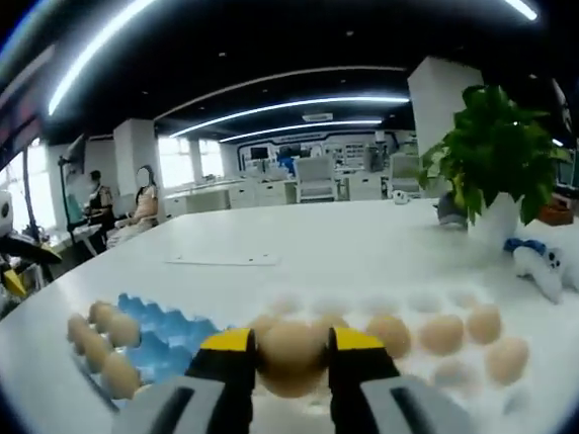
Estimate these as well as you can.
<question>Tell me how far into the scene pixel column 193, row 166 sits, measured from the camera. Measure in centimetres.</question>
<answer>545.7 cm</answer>
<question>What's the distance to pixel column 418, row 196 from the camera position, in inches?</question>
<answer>85.7 in</answer>
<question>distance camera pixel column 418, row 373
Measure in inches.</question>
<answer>3.9 in</answer>
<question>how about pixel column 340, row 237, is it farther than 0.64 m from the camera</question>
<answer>nope</answer>
